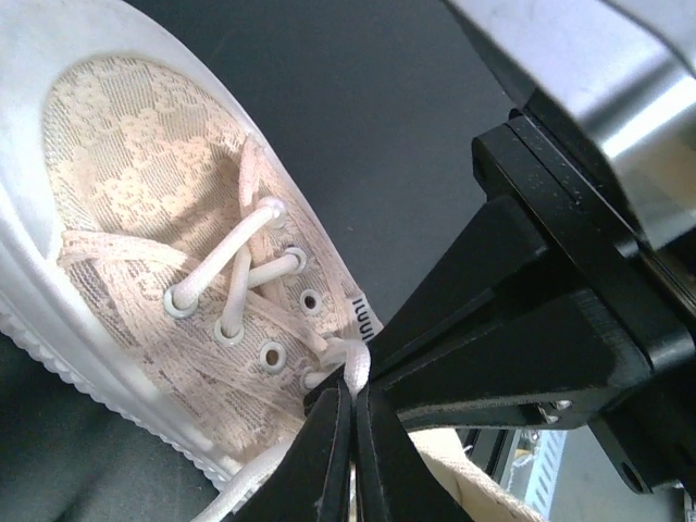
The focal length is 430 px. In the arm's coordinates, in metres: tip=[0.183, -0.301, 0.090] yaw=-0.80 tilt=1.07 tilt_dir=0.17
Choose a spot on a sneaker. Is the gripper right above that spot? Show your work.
Sneaker: pixel (150, 207)
Spot straight below the gripper: (278, 413)
Gap right in the picture ≈ -0.035 m
Gap up in the picture ≈ 0.057 m
Picture right, in the arm's axes = (cos(yaw), sin(yaw)) = (cos(-0.80), sin(-0.80)) = (0.697, -0.717)
Picture up, in the arm's axes = (-sin(yaw), cos(yaw)) = (0.717, 0.697)
Move = gap right × picture right + gap up × picture up = -0.035 × (0.697, -0.717) + 0.057 × (0.717, 0.697) = (0.016, 0.065) m
New position = tip + move = (0.183, -0.301) + (0.016, 0.065) = (0.199, -0.236) m
Distance to move = √(0.016² + 0.065²) = 0.067 m
Lined up (within 0.02 m)? 0.067 ≥ 0.02, so no
